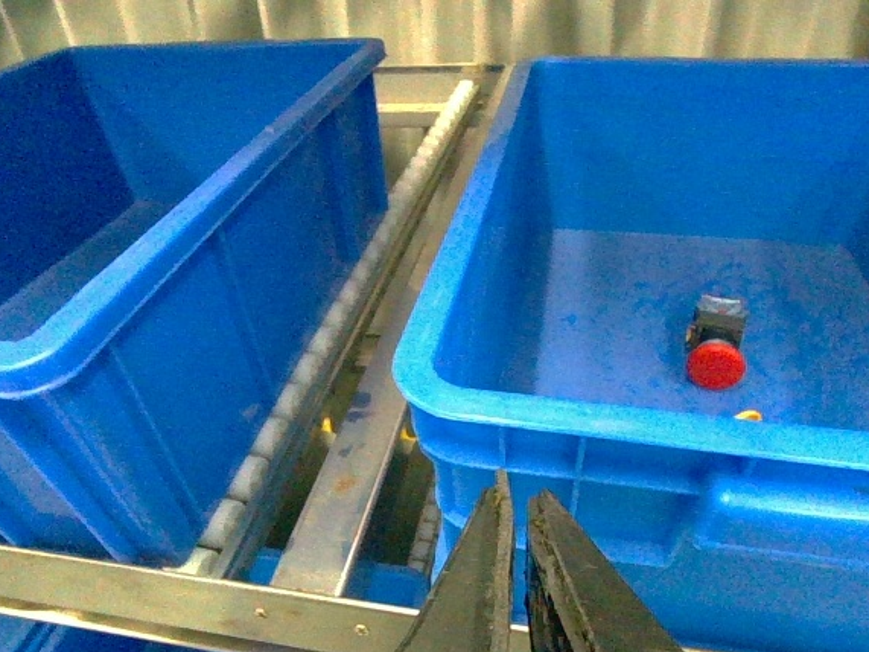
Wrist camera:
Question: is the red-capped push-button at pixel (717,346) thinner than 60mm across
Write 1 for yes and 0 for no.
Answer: 1

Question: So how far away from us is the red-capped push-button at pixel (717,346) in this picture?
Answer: ~433mm.

